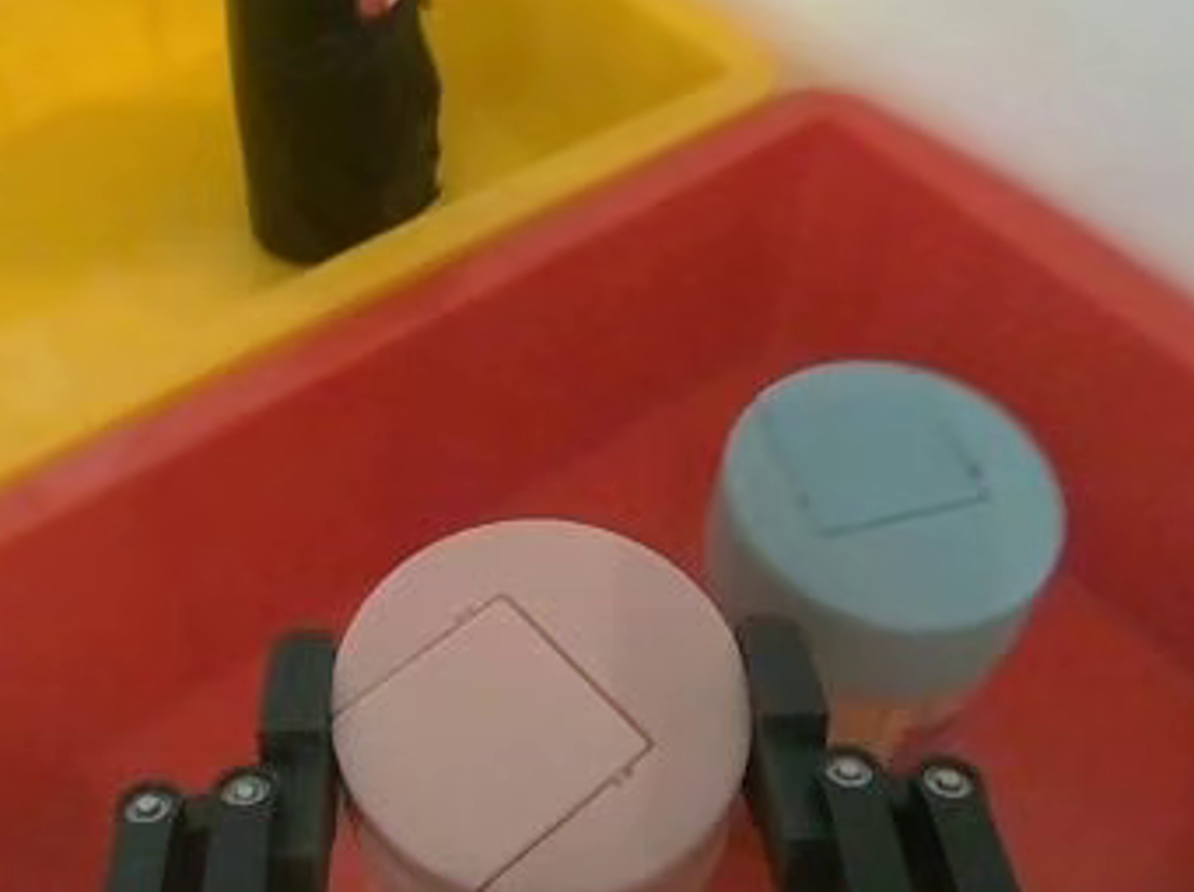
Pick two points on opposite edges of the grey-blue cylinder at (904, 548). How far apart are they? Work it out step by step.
Actual size: about 5.0 cm
Edges: (755, 404), (1006, 647)
Size in the image = sqrt((1006 - 755)^2 + (647 - 404)^2) = 349 px
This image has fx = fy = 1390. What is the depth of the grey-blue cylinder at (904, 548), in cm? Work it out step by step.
Distance from the camera = focal length * actual size / size in the image = 1390 * 5.0 / 349 = 19.9 cm
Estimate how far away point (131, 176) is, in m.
0.373
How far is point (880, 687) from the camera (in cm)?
20.1
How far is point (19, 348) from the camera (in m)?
0.331
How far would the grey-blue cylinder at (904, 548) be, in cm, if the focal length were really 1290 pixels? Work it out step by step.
Distance from the camera = focal length * actual size / size in the image = 1290 * 5.0 / 349 = 18.5 cm
